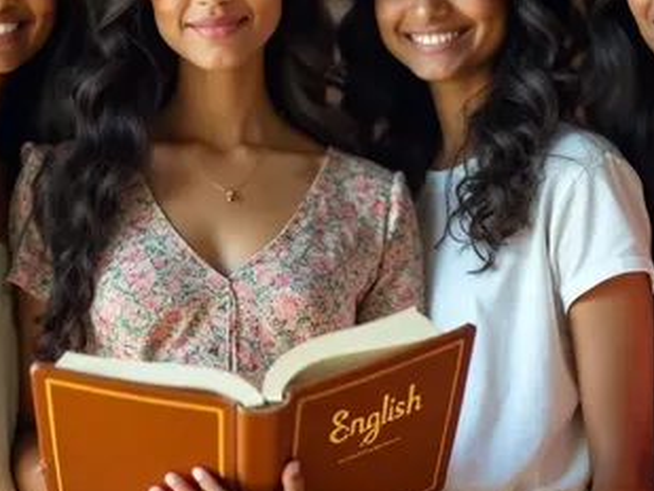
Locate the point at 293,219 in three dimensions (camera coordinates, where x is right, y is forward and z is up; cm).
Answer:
(-4, 211, 3)

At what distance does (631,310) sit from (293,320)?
0.41 meters

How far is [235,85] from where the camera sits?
2235 mm

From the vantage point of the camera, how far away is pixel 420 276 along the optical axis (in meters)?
2.15

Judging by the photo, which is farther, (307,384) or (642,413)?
(642,413)

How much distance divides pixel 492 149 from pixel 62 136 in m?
0.57

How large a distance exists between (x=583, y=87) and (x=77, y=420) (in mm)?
902

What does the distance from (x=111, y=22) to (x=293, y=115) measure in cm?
29

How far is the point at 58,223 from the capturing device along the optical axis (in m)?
2.09

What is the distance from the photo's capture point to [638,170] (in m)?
2.26

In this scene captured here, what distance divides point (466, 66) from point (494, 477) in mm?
539

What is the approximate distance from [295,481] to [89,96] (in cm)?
66

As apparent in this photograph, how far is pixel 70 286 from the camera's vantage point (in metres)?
2.06

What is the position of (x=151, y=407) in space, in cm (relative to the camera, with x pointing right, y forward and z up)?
(-18, 170, -16)

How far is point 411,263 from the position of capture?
2.14 m

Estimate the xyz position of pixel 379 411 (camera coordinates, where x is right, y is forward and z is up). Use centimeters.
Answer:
(6, 179, -17)

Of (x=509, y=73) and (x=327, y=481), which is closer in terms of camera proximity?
(x=327, y=481)

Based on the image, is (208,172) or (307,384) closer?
(307,384)

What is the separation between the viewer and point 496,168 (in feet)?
7.06

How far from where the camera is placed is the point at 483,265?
213 centimetres

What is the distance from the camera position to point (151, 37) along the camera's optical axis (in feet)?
7.29
